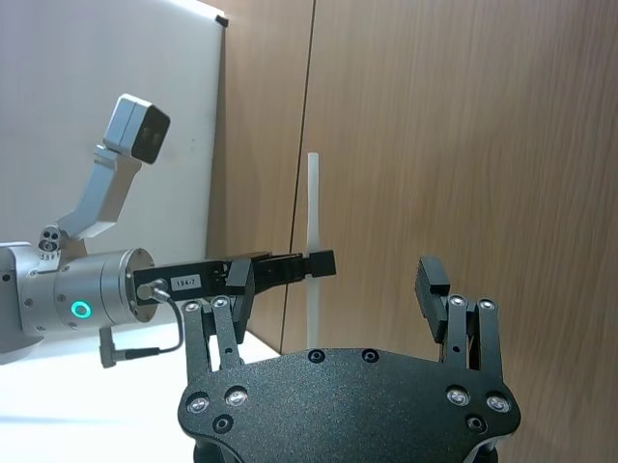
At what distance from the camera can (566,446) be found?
0.324 m

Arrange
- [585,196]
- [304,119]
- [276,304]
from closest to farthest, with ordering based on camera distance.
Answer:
[585,196] < [304,119] < [276,304]

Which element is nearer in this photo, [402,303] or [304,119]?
[402,303]

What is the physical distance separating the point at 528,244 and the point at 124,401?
0.532m

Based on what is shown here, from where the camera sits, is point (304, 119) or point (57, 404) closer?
point (57, 404)

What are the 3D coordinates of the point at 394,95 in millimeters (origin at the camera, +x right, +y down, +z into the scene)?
(107, -173, 483)

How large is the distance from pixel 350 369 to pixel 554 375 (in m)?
0.307

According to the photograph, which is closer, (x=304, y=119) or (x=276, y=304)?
(x=304, y=119)

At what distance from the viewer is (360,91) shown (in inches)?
20.82

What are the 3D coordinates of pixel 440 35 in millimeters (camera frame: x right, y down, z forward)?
(148, -224, 428)

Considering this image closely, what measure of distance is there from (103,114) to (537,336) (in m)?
0.812

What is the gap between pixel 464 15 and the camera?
0.405m

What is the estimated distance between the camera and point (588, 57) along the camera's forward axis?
1.053 ft

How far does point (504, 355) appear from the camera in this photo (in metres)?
0.369

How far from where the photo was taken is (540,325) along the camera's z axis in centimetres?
34.5

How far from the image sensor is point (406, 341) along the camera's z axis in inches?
18.28

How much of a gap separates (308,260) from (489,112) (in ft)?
0.832

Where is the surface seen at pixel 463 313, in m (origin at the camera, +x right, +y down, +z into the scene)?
(0.061, 0.033, 0.151)

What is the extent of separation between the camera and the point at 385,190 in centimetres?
49.5

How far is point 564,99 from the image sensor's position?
335 mm

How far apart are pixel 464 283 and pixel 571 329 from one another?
4.12 inches

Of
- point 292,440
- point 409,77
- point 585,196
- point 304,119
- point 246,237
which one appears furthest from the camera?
point 246,237

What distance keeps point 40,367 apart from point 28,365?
0.074 feet
